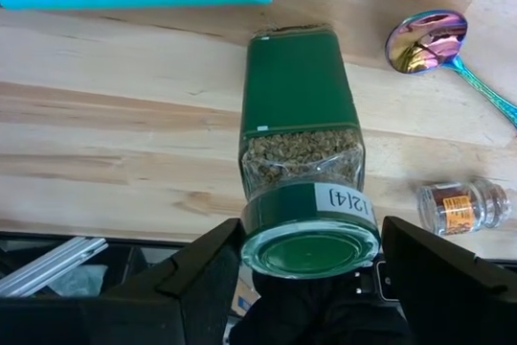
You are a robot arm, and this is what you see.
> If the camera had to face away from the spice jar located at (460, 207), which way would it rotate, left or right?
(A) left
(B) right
A
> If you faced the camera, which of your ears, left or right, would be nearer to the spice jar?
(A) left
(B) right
A
